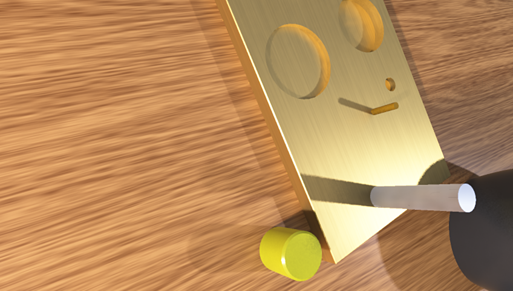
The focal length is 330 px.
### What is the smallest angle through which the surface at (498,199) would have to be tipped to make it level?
85 deg

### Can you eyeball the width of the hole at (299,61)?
5.2 cm

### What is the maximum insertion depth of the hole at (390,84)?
0.5 cm

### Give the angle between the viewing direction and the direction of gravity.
27 deg

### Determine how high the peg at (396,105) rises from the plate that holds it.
2.0 cm

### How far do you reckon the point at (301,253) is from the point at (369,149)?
9.7 cm

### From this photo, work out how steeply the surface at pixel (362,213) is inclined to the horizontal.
0 deg

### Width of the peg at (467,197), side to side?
1.5 cm

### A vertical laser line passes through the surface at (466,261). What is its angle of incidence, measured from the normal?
78 deg

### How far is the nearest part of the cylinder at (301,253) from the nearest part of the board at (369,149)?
1.4 cm

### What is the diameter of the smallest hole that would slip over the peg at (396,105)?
0.5 cm

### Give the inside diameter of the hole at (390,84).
1.1 cm

